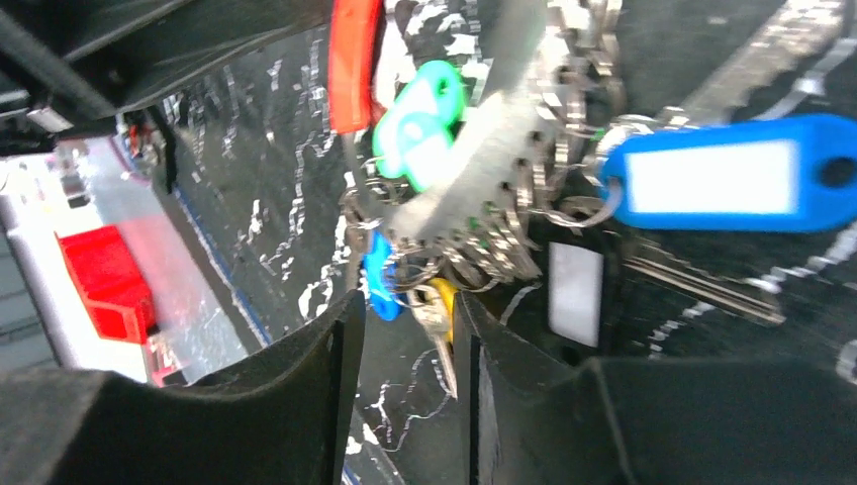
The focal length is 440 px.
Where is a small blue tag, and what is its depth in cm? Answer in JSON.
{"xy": [757, 176], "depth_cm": 8.3}
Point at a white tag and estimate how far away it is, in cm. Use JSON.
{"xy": [575, 262], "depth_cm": 12.3}
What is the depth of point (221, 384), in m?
0.068
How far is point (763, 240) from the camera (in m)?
0.090
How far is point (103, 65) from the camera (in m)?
0.140
